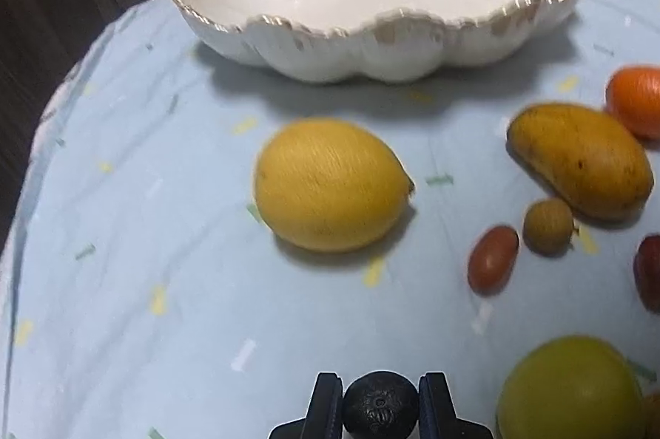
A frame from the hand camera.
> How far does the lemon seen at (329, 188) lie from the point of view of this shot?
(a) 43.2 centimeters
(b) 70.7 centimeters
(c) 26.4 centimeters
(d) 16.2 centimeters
(d) 16.2 centimeters
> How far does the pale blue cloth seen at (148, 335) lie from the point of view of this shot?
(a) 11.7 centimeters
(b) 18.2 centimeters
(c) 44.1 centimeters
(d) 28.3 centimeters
(b) 18.2 centimeters
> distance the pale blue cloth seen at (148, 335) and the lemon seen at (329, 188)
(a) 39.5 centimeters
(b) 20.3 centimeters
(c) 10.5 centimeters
(c) 10.5 centimeters
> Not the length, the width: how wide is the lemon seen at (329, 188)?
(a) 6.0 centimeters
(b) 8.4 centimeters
(a) 6.0 centimeters
